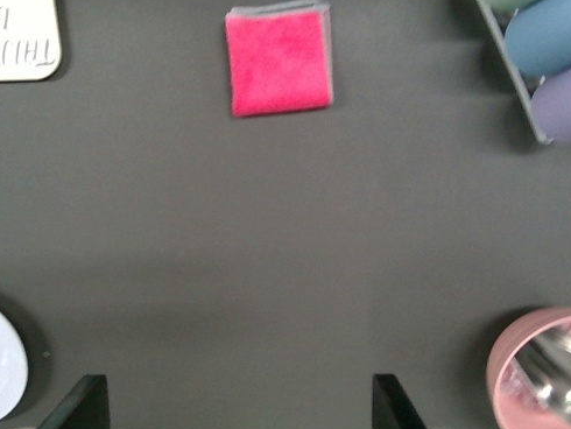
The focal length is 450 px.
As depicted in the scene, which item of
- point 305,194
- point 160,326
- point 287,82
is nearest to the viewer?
point 287,82

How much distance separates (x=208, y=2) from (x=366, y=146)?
257 millimetres

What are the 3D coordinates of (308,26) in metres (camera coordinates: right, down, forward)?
(0.025, -0.217, 0.529)

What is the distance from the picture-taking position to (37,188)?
58.1 centimetres

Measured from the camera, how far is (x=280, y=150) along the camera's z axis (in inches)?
22.58

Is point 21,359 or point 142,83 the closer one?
point 142,83

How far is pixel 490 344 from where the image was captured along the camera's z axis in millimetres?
630

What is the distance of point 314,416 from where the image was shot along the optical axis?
65.1 cm

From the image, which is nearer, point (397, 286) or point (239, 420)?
point (397, 286)

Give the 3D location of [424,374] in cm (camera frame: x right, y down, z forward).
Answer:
(19.6, 22.7, 63.8)

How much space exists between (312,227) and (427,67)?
23.9 cm

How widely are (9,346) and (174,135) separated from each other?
1.222 ft

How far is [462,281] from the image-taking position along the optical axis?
61.1 cm

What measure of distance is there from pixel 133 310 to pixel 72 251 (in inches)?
4.58

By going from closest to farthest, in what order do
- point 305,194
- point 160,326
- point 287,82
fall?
point 287,82, point 305,194, point 160,326

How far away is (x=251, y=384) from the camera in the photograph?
0.64 meters

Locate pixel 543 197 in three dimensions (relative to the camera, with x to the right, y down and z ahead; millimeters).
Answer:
(327, -21, 588)

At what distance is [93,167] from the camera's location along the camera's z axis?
0.58m

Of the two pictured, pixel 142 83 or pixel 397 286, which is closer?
pixel 142 83

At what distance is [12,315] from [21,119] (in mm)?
278

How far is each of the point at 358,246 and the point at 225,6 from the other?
13.36 inches

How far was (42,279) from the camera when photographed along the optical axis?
608mm

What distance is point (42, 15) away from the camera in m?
0.54
